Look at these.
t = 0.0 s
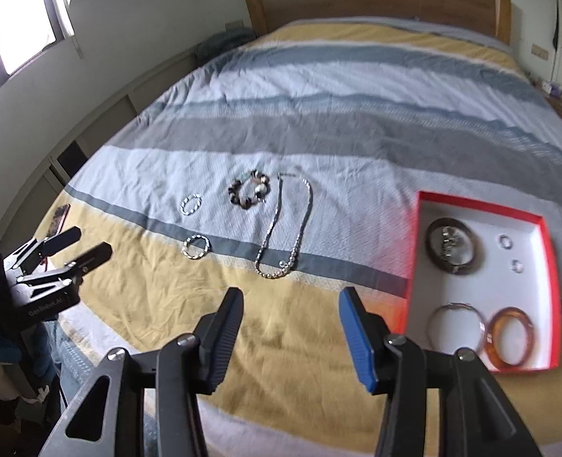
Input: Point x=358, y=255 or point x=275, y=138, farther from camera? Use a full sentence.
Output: When point x=358, y=255 and point x=275, y=138 are compared by camera distance, the farther is point x=275, y=138.
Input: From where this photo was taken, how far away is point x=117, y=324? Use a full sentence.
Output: From where the picture was taken, point x=117, y=324 is about 28.0 centimetres away.
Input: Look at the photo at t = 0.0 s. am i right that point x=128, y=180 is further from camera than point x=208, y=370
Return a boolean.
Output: true
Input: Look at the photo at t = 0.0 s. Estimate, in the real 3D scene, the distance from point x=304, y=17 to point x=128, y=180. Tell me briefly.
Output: Straight-line distance, point x=304, y=17 to point x=128, y=180: 159.9 centimetres.
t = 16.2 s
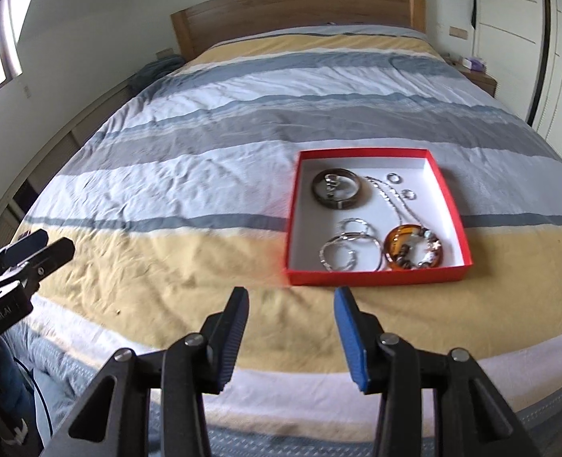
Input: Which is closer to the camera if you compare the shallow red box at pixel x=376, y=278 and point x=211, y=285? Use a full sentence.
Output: Of the shallow red box at pixel x=376, y=278 and point x=211, y=285, the lower depth value goes to the shallow red box at pixel x=376, y=278.
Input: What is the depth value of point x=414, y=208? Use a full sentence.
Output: The range from the camera to point x=414, y=208 is 30.0 centimetres.
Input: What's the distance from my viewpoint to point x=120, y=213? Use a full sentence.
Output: The depth of point x=120, y=213 is 40.5 centimetres.
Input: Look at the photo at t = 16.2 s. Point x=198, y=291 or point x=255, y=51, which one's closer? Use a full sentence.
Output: Weighing point x=255, y=51 against point x=198, y=291 for camera distance, the nearer is point x=198, y=291.
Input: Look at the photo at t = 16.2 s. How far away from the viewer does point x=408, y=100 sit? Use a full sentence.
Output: Measured from the camera, point x=408, y=100 is 51.5 centimetres away.
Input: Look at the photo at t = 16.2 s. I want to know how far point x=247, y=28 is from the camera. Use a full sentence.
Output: From the look of it, point x=247, y=28 is 132.3 centimetres from the camera.
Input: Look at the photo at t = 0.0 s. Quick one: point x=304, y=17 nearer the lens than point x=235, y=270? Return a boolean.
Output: false
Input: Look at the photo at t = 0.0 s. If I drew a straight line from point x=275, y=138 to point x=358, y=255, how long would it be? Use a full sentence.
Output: Point x=275, y=138 and point x=358, y=255 sit about 29.1 centimetres from each other.
